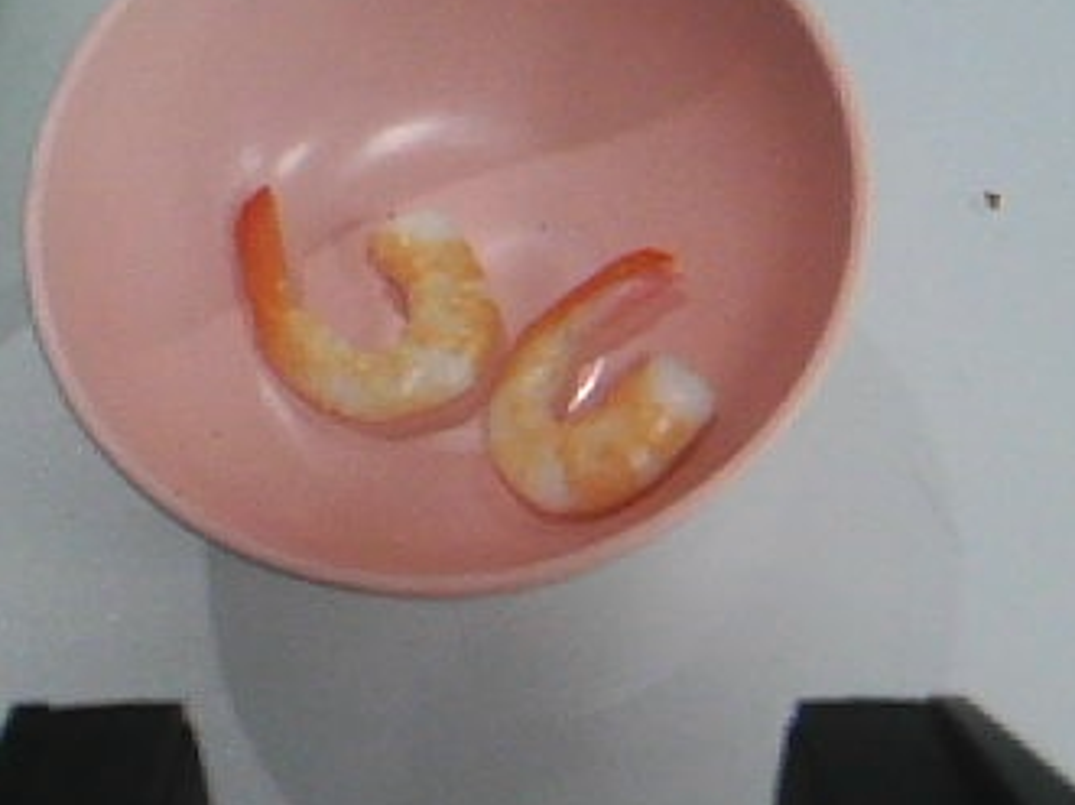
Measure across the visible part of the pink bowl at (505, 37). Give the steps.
Physical size ≈ 13.5 cm
Edges: (27, 217), (862, 217)
Size in the image = 862 - 27 = 835 px
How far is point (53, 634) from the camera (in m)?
0.296
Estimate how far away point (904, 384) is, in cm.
30.1
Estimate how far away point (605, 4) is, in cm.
29.8
